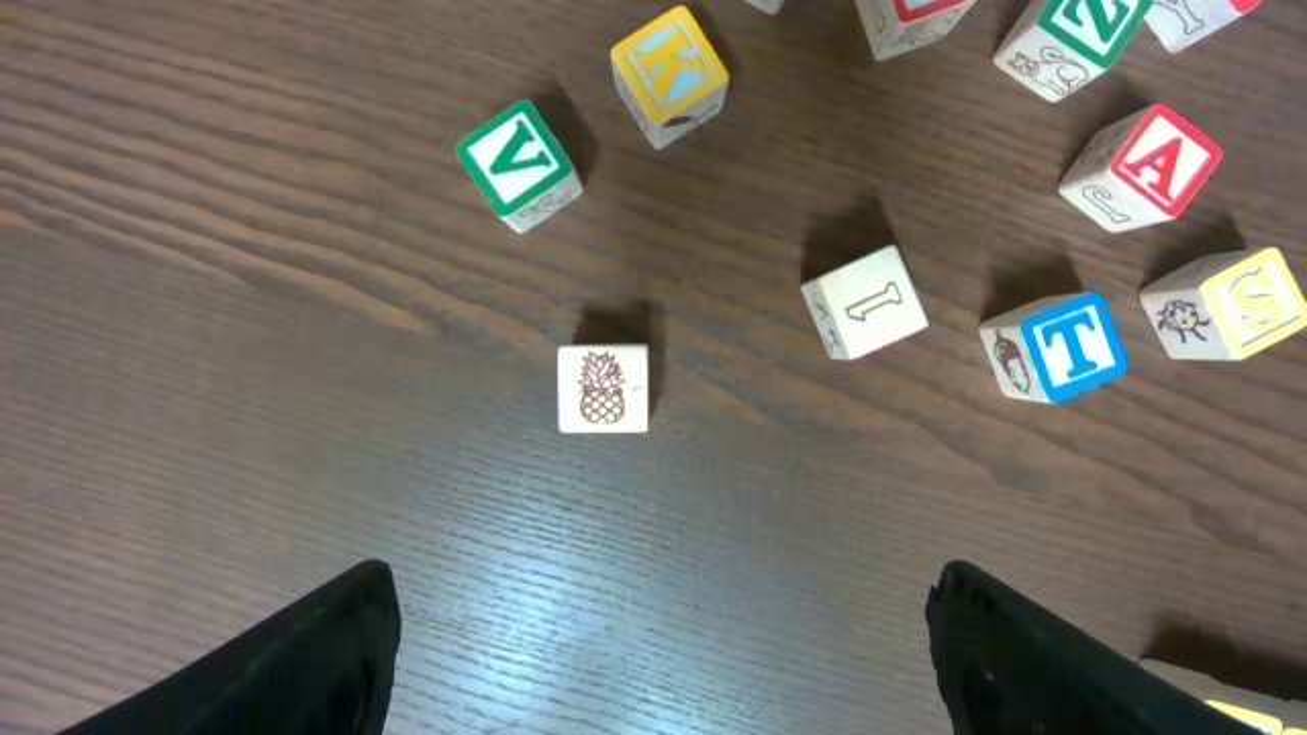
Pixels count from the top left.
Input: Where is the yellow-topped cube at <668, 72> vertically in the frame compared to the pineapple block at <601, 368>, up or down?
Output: Up.
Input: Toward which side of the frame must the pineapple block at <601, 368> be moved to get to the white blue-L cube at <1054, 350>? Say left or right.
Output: Right.
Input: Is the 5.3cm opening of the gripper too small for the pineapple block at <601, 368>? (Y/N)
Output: N.
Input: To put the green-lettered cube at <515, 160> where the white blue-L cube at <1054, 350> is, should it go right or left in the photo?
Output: Right.
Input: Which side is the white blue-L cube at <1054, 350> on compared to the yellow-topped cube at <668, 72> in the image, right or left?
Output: Right.
